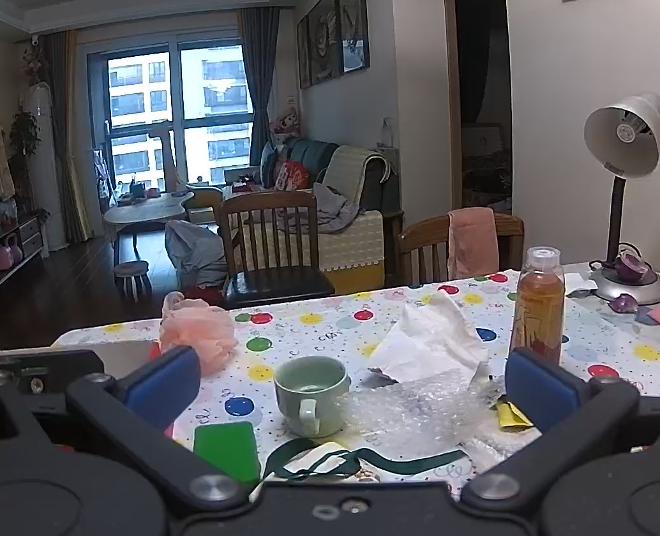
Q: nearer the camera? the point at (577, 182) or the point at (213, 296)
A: The point at (577, 182) is closer to the camera.
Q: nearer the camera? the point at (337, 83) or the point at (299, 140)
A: The point at (337, 83) is closer to the camera.
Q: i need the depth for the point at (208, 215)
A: The camera is 4.64 metres from the point at (208, 215).
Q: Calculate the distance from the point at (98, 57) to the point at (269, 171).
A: That's roughly 2.41 metres.
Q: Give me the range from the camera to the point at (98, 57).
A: Close to 4.42 metres.
